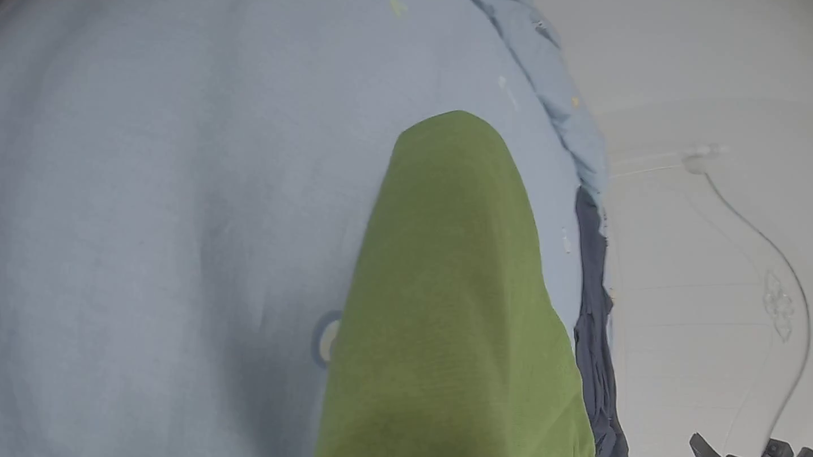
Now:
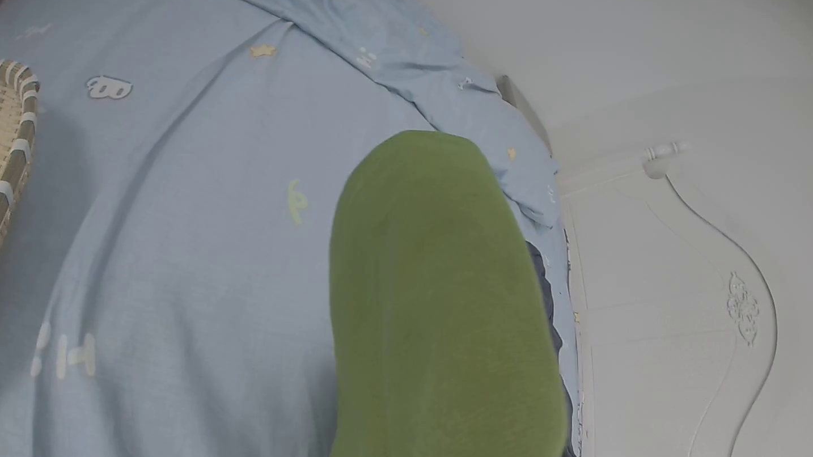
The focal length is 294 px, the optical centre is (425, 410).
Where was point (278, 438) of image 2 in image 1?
[323, 172]
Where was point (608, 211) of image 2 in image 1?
[647, 197]
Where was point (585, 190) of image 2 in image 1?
[625, 175]
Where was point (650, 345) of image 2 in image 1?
[688, 330]
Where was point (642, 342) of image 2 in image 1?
[680, 327]
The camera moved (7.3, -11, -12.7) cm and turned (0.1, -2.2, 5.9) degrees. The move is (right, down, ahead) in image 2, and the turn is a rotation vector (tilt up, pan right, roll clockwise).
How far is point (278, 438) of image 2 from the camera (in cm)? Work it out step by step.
Match in image 1: (323, 172)
Lens distortion: too large to triangulate
Estimated depth: about 22.0 cm
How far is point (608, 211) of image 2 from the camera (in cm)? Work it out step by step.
Match in image 1: (647, 197)
Lens distortion: too large to triangulate
Estimated depth: about 85.5 cm
